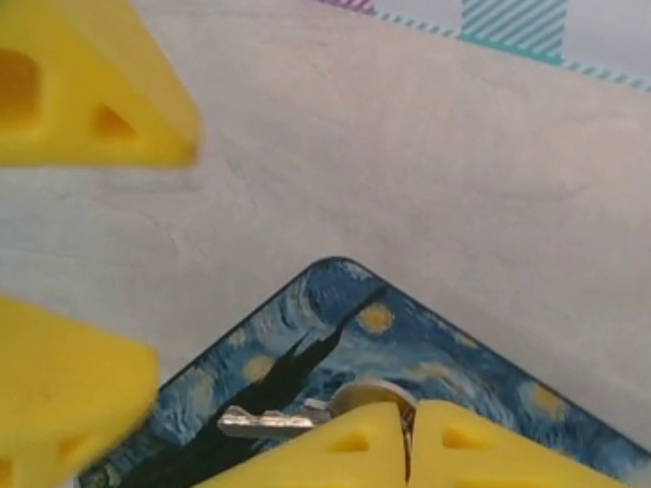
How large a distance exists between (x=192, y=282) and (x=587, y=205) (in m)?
0.231

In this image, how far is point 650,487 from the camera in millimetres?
215

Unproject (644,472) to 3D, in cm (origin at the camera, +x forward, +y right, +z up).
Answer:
(21.8, 10.0, -7.2)

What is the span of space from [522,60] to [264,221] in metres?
0.243

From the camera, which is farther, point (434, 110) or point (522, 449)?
point (434, 110)

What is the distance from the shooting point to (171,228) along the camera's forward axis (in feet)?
1.410

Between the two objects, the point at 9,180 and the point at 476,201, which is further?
the point at 9,180

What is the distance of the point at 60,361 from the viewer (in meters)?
0.127

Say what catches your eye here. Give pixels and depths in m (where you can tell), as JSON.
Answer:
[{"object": "key", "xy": [280, 420]}, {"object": "tin", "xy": [512, 393], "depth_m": 0.243}]

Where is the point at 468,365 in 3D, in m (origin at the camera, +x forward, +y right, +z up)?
(0.253, 0.052, -0.043)

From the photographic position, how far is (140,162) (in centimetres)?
9.5

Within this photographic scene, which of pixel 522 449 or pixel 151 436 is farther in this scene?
pixel 151 436

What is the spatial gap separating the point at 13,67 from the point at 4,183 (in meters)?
0.423

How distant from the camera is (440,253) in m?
0.393

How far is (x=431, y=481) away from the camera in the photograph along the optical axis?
72mm

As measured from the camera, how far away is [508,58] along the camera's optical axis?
1.713 ft

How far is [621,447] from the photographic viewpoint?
22.4 centimetres

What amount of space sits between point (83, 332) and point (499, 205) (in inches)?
12.55
